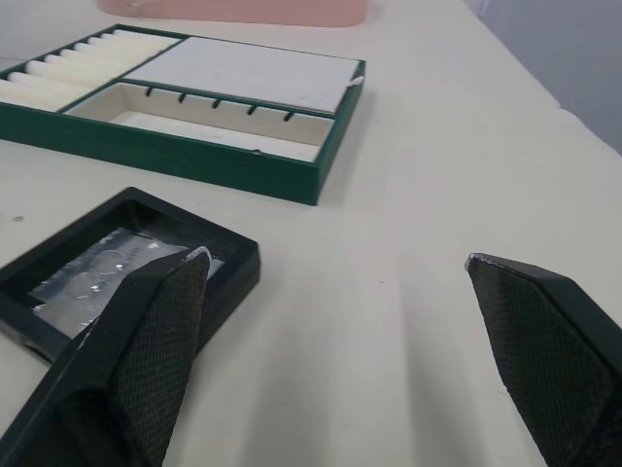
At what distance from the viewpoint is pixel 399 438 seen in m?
0.110

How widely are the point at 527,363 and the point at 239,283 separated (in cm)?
9.2

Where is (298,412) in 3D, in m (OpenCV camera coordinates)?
(-0.004, 0.053, 0.114)

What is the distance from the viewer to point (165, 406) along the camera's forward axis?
0.071 meters

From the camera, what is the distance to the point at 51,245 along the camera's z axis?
13.8cm

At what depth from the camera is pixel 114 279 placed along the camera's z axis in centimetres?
13.9

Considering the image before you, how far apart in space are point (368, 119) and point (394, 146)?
36mm

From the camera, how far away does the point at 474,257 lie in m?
0.101

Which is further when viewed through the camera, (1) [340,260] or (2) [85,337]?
(1) [340,260]

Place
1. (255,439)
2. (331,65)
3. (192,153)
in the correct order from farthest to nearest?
(331,65) > (192,153) > (255,439)

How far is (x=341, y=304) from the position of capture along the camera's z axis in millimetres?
144

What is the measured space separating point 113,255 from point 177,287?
0.084 m

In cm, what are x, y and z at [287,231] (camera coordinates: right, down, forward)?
(-1.1, -0.2, 17.1)

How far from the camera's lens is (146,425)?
0.064 meters

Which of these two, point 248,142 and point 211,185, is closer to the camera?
point 211,185

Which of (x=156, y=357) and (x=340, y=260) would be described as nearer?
(x=156, y=357)

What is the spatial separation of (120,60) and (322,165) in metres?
0.182

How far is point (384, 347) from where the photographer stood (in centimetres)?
13.1

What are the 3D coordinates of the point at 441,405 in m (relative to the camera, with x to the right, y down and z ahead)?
(0.040, 0.052, 0.117)

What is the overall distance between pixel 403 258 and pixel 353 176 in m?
0.061

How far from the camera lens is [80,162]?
0.201m

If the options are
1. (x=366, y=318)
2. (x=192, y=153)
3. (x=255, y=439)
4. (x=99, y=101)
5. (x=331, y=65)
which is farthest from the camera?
(x=331, y=65)
